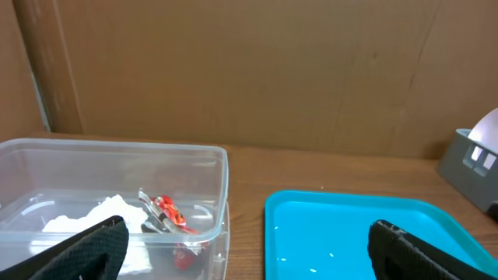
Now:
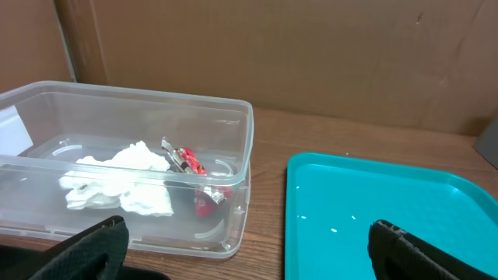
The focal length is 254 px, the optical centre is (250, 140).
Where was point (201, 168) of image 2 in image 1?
[179, 216]
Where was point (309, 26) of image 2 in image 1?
[277, 69]
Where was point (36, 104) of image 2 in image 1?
[4, 163]
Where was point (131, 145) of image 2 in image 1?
[107, 199]
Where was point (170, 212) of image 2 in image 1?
[149, 268]
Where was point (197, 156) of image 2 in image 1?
[175, 203]
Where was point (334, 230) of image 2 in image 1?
[313, 270]
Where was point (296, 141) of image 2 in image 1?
[273, 178]
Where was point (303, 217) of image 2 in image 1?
[283, 259]
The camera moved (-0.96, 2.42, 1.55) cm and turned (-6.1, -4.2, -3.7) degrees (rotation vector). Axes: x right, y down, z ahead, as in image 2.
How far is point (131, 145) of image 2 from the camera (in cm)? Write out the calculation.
Match in image 1: (107, 199)
Lens distortion: small
Without the rotation = (107, 199) rotated by (6.1, 4.2, 3.7) degrees = (130, 161)
Shift in y = 161 − 145 = 16 px
Pixels from centre = 161 − 140 = 21 px
Depth = (focal length × move down − pixels from centre × move ahead) ÷ shift = (254 × 2.42 − 21 × 1.55) ÷ 16 = (614.68 − 32.55) ÷ 16 = 582.13 ÷ 16 = 36.4 cm
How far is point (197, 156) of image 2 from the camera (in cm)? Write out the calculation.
Match in image 1: (175, 203)
Lens distortion: small
Without the rotation = (175, 203) rotated by (6.1, 4.2, 3.7) degrees = (193, 170)
Shift in y = 170 − 156 = 14 px
Pixels from centre = 170 − 140 = 30 px
Depth = (focal length × move down − pixels from centre × move ahead) ÷ shift = (254 × 2.42 − 30 × 1.55) ÷ 14 = (614.68 − 46.5) ÷ 14 = 568.18 ÷ 14 = 40.6 cm
